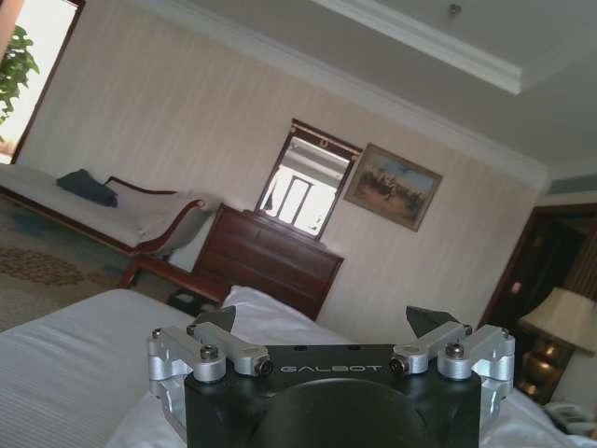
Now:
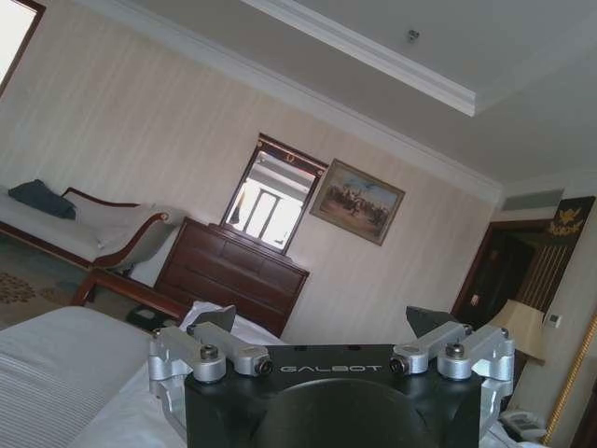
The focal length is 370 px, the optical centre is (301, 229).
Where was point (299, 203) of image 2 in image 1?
[332, 189]
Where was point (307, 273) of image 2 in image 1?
[341, 260]
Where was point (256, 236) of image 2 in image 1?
[289, 222]
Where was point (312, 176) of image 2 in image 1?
[346, 162]
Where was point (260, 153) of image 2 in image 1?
[293, 139]
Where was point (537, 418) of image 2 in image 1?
[585, 411]
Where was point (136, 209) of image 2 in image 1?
[174, 196]
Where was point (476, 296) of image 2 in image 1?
[517, 284]
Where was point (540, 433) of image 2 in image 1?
[588, 427]
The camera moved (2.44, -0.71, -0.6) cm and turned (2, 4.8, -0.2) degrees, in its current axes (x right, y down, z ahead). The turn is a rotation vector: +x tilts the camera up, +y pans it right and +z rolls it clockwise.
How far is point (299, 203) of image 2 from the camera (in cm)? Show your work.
In image 1: (332, 189)
Lens distortion: small
Without the rotation = (332, 189) rotated by (-2, -4.8, 0.2) degrees = (301, 202)
Disparity in x = 301 - 299 = 2 px, too small to triangulate
Depth by eye ~ 358.6 cm
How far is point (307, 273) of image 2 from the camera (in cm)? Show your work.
In image 1: (341, 260)
Lens distortion: small
Without the rotation = (341, 260) rotated by (-2, -4.8, 0.2) degrees = (310, 273)
Disparity in x = 310 - 307 = 3 px, too small to triangulate
Depth by eye ~ 315.2 cm
